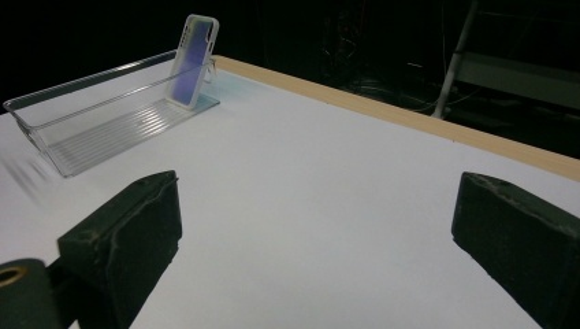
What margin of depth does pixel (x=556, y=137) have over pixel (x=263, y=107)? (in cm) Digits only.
104.0

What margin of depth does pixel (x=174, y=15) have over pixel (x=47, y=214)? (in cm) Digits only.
89.0

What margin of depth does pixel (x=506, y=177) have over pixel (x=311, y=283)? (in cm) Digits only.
9.6

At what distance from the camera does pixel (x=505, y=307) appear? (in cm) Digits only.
23.0

